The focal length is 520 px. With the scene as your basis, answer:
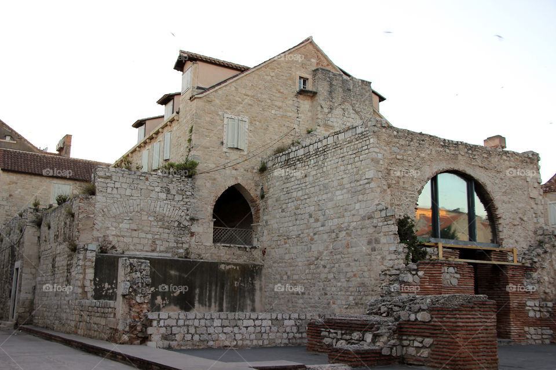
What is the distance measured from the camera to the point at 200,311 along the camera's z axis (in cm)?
1772

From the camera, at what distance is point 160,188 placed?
61.5 ft

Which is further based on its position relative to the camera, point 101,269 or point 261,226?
point 261,226

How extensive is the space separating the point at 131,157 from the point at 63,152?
1135 cm

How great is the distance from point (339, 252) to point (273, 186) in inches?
183

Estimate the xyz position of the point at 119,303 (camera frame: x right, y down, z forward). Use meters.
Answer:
(-3.72, 2.79, 12.13)

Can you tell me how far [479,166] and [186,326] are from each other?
1049 cm

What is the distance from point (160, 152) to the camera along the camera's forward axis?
22.8 meters

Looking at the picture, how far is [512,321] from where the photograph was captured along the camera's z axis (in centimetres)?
1500

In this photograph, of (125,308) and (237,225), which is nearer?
(125,308)

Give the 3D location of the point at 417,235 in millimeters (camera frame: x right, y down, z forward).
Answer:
(4115, 1491, 15211)

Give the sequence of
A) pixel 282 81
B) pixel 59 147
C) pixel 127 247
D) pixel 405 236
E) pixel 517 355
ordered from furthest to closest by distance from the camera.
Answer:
pixel 59 147 > pixel 282 81 > pixel 127 247 > pixel 405 236 > pixel 517 355

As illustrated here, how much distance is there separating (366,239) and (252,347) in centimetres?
459

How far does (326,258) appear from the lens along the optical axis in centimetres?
1636

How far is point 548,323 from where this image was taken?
15.6 metres

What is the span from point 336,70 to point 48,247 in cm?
1426

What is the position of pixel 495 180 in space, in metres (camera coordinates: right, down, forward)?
(7.09, -0.16, 16.86)

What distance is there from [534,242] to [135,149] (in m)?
18.7

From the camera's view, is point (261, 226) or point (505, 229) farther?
point (261, 226)

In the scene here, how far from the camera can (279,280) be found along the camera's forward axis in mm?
18438

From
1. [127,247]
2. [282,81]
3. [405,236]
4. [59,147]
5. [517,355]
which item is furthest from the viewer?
[59,147]

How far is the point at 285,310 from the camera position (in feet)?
58.9

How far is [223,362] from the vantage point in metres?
8.91
